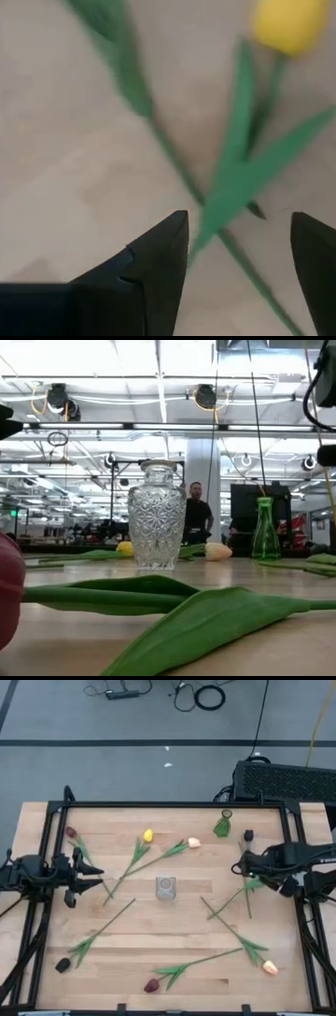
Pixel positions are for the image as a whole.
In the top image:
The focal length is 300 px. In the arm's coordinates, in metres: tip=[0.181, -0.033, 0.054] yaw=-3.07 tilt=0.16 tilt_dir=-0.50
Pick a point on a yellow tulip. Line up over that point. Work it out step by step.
Yellow tulip: at (291, 23)
Where the gripper would land: (247, 171)
Error right in the image ≈ 0.017 m
Error up in the image ≈ 0.074 m
Image right, in the arm's axes = (cos(yaw), sin(yaw)) = (cos(-3.07), sin(-3.07)) = (-0.997, -0.072)
Image up, in the arm's axes = (-sin(yaw), cos(yaw)) = (0.072, -0.997)
Move = error right · image right + error up · image up = 0.017 · (-0.997, -0.072) + 0.074 · (0.072, -0.997) = (-0.012, -0.075) m
Goal = tip + move = (0.181, -0.033) + (-0.012, -0.075) = (0.169, -0.108) m
Length of the move = √((-0.012)² + (-0.075)²) = 0.076 m
Lined up before moving (within 0.02 m)? 0.076 ≥ 0.02, so no
